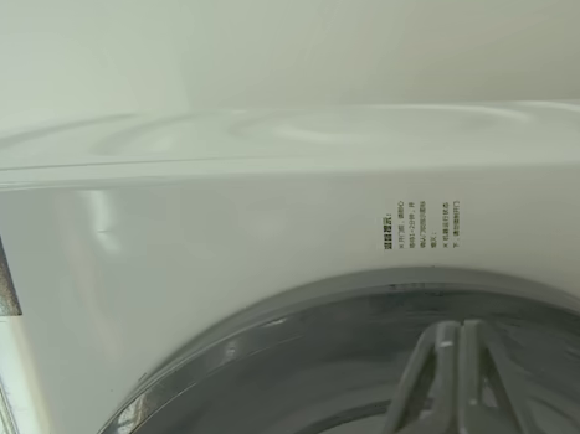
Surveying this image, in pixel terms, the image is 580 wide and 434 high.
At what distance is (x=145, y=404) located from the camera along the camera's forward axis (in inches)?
15.69

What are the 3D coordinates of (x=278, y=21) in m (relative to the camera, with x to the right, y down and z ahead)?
(-0.008, -0.271, 0.965)

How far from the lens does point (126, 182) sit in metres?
0.402

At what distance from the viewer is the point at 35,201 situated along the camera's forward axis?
0.413 m

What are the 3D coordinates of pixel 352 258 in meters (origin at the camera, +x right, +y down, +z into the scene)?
(0.037, 0.025, 0.390)

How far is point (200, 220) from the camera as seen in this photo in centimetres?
40.0

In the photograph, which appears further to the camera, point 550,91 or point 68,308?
point 550,91

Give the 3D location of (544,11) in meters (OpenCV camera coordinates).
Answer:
(0.371, -0.313, 0.911)

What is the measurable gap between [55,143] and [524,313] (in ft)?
1.273

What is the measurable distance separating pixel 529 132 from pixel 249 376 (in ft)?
0.884

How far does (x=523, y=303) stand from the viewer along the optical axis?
349mm

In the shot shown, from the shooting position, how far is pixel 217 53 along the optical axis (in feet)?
3.241

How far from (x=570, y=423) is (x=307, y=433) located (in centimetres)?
18.1

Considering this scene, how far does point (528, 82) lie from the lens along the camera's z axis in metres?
0.935

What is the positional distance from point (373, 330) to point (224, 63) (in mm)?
690

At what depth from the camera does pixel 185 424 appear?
1.311 ft

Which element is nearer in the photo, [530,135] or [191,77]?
[530,135]

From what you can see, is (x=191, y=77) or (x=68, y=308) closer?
(x=68, y=308)

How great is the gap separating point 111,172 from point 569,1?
0.768 metres

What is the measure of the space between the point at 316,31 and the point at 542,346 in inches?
27.72

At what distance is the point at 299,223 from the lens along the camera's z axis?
391 millimetres
